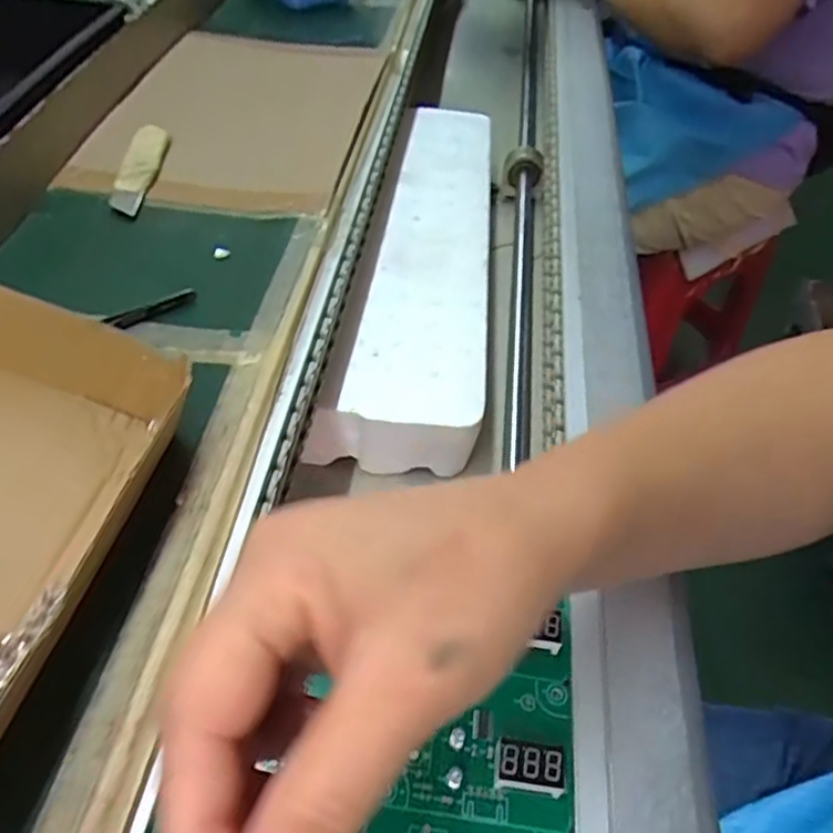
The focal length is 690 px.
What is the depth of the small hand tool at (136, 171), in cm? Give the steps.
Opposite edges: (157, 126), (119, 213)
Physical size parallel to the image plane ≈ 6.6 cm
Apparent size = √((157 - 119)² + (213 - 126)²) = 95 px
Distance = focal length × physical size / apparent size = 690 × 6.6 / 95 = 47.9 cm
